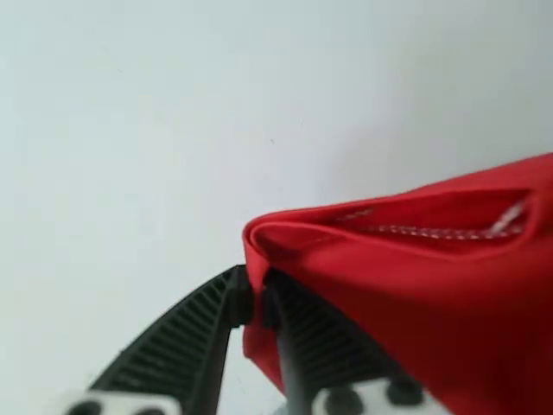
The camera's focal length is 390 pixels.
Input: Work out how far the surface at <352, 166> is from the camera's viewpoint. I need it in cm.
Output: ~25.0 cm.
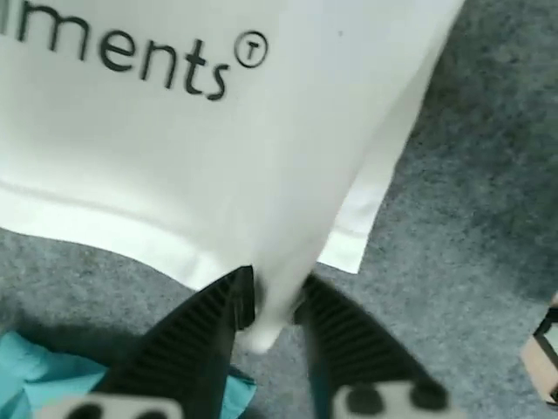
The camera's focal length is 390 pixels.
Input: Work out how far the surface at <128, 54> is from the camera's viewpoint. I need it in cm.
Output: ~13.9 cm.
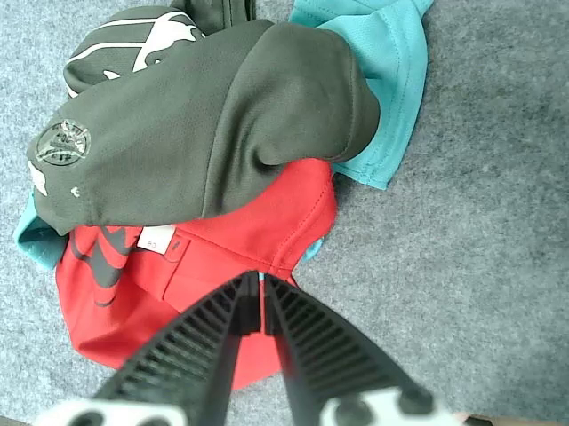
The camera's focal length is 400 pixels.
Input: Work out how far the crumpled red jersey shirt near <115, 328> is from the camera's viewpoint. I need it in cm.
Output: ~25.4 cm.
